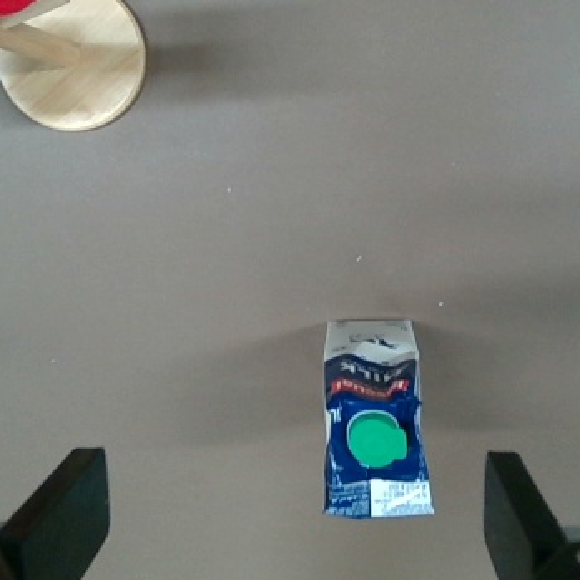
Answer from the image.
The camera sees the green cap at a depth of 15.3 inches.
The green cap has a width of 1.4 inches.
